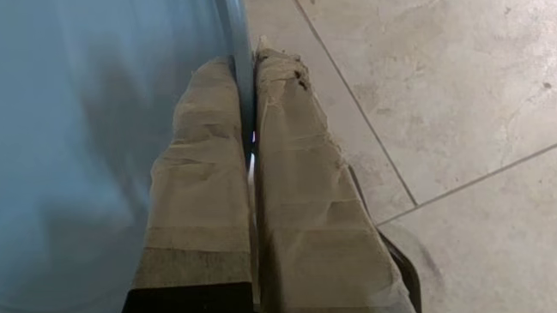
Estimate depth: the point at (383, 183). (in mm) No need to be exact. Leave out the unit.
656
Estimate depth: the point at (3, 288). (in mm) No need to be exact. Leave out the unit.
191
Estimate depth: the point at (83, 105). (in mm) No need to be exact. Leave out the unit.
171
Estimate depth: the point at (119, 237). (in mm) No need to be exact. Leave out the unit.
181
Estimate depth: the point at (371, 129). (in mm) No need to be exact. Leave out the unit.
650
Estimate depth: the point at (10, 131). (in mm) No need to be exact. Leave out the unit.
180
How far away does the point at (539, 221) sit from the point where this was shot in mm? No need to be exact. Leave out the unit.
622
what's the real distance the point at (539, 221) to the point at (3, 288)
(in mm) No need to be exact. Leave out the unit.
565
